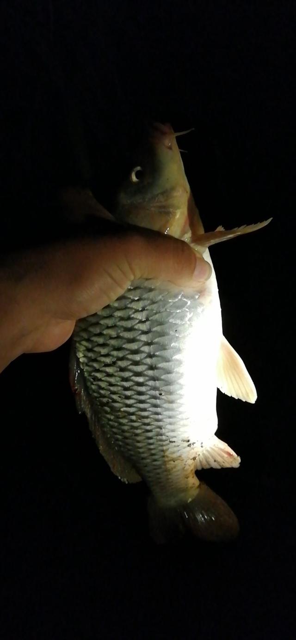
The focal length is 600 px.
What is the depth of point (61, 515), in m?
0.674
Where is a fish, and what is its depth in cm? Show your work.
Location: (163, 360)
Edge pixels: (153, 126), (172, 539)
Apparent span = √((172 - 153)² + (539 - 126)²) = 413 px
Physical span ≈ 33.0 cm
Distance from the camera = focal length · physical span / apparent span = 600 · 33.0 / 413 = 47.9 cm
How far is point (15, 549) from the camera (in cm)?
67.8
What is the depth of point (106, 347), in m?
0.474
